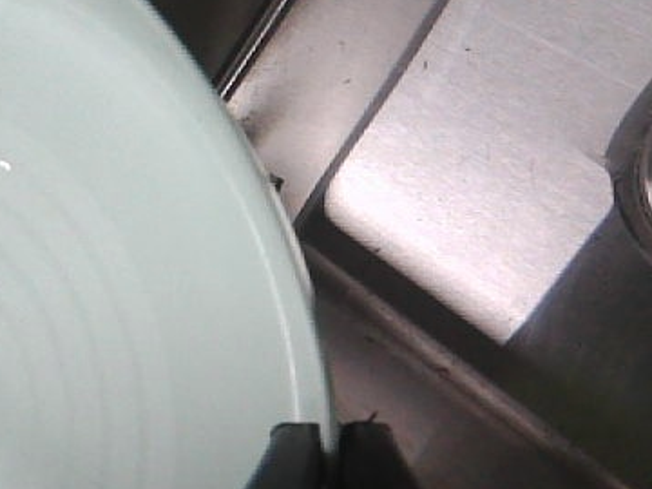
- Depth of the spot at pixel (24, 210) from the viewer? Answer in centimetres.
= 14.6
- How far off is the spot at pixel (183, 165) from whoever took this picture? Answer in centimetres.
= 13.6
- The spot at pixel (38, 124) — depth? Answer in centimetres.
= 14.4
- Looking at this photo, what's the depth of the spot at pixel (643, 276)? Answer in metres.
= 0.463
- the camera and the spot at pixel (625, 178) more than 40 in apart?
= No.
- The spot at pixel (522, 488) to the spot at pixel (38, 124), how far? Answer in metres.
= 0.385
